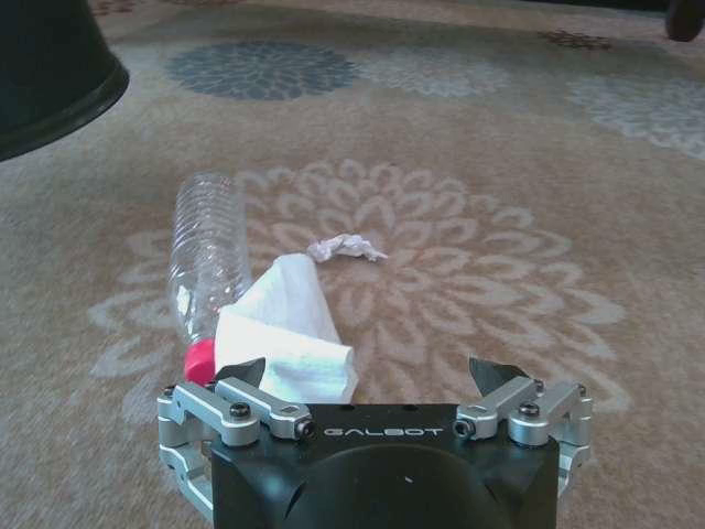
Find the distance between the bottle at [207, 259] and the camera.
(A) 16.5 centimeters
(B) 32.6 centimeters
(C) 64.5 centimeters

B

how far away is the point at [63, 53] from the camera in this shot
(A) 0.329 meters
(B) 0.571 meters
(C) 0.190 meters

A

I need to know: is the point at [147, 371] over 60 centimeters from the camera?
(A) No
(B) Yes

A

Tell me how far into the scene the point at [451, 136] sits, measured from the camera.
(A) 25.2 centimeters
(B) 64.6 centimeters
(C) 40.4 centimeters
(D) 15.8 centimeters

B

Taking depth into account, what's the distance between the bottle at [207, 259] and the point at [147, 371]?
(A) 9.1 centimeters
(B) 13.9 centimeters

A

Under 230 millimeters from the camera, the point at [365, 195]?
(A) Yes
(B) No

B

